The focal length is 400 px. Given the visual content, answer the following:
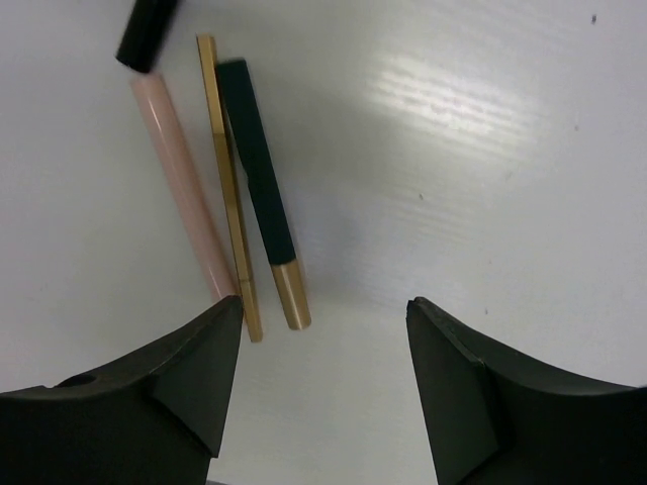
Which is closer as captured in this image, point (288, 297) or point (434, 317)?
point (434, 317)

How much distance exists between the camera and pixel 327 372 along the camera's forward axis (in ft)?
0.767

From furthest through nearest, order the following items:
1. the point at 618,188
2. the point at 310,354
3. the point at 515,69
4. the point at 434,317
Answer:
the point at 310,354
the point at 618,188
the point at 515,69
the point at 434,317

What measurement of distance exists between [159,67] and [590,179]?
0.201 meters

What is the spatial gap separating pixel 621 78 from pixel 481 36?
0.063 meters

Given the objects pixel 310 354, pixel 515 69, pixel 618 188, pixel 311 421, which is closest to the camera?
pixel 515 69

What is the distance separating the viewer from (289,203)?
0.631 feet

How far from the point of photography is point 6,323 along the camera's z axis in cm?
22.3

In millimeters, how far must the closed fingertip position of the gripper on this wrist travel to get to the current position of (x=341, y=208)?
60

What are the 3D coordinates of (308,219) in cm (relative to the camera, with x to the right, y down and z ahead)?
(-1.1, -1.4, 19.5)

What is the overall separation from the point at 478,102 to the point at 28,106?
19.9 cm

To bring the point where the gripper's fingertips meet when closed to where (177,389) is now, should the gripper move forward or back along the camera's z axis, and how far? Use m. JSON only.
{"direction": "back", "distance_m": 0.063}

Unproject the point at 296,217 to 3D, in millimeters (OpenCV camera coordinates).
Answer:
(-17, -15, 195)

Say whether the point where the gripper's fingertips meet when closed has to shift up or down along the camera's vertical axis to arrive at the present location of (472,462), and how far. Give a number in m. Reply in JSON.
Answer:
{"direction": "down", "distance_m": 0.024}

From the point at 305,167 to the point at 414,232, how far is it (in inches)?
2.46

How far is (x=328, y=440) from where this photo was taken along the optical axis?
0.257m

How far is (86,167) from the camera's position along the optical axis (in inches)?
7.32

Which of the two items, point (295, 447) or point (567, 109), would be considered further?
point (295, 447)

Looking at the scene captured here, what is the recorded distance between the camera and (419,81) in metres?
0.169

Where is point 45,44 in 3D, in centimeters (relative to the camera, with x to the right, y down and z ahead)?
(-11.9, -8.5, 16.4)

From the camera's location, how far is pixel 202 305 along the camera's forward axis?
21.6cm

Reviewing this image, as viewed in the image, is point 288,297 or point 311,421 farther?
point 311,421

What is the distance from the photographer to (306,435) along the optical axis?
0.255 meters

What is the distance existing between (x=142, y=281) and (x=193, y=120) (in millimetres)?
91

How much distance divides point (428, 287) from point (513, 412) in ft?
0.480

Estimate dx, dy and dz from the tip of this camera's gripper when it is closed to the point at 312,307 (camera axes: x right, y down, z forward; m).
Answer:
(-0.007, 0.011, 0.067)

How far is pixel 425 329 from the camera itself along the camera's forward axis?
12.3cm
